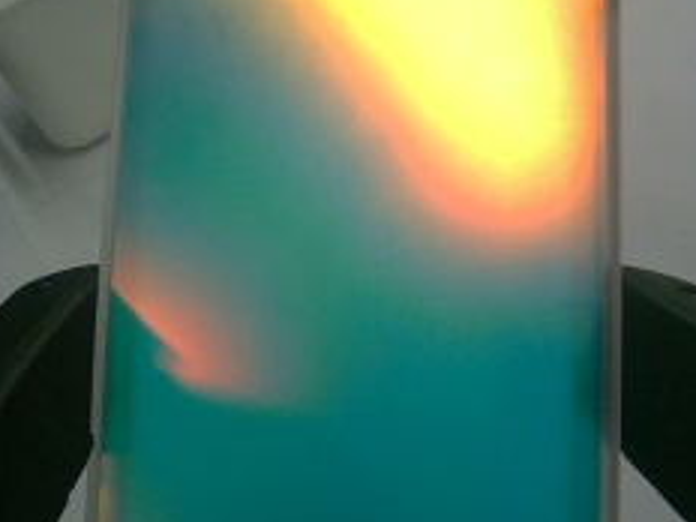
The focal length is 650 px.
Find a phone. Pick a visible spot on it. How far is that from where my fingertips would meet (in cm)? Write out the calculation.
Where the fingertips would meet: at (341, 310), depth ~ 11.2 cm
Phone: at (349, 475), depth ~ 7.9 cm
Ahead = object depth - fingertip depth = 7.9 - 11.2 = -3.3 cm
Right of the fingertips ~ -0.2 cm
Down from the fingertips ~ 1.8 cm
Straight-line distance = sqrt(ahead**2 + right**2 + down**2) = sqrt((-3.3)**2 + (-0.2)**2 + 1.8**2) = 3.8 cm
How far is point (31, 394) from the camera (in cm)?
6.7
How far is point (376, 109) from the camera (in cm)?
8.3
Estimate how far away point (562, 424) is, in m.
0.08
